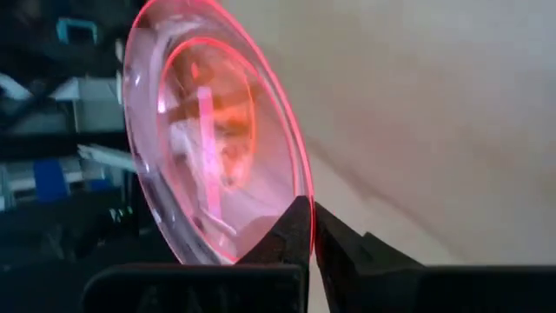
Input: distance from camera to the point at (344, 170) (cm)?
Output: approximately 20.1 cm
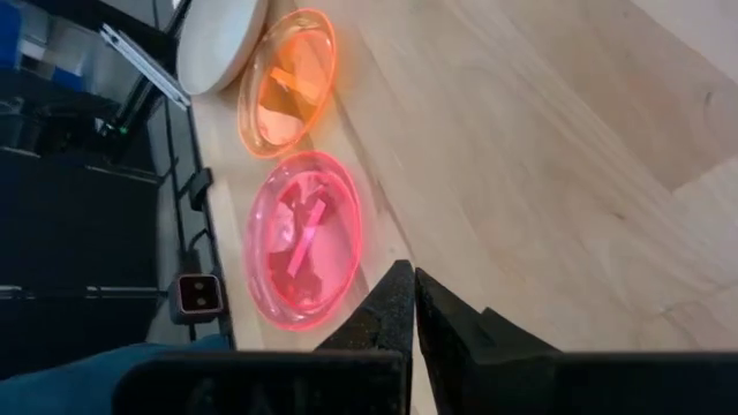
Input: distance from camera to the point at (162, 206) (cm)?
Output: approximately 257.3 cm
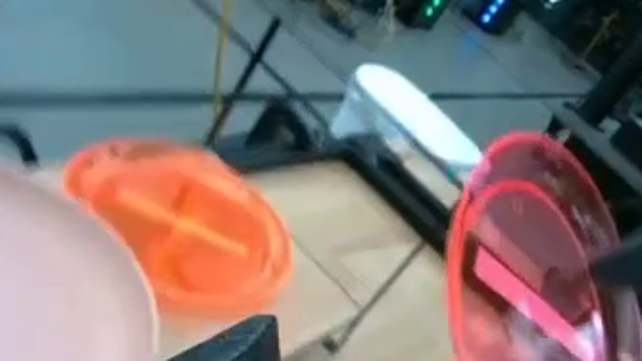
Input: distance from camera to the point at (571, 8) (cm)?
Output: approximately 472.7 cm
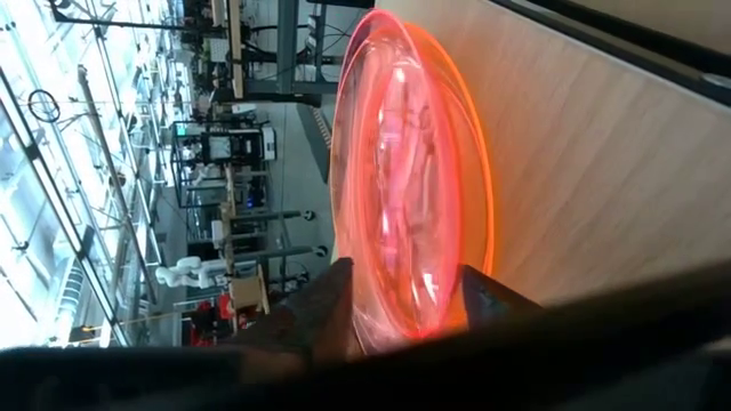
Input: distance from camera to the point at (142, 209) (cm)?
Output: approximately 417.1 cm
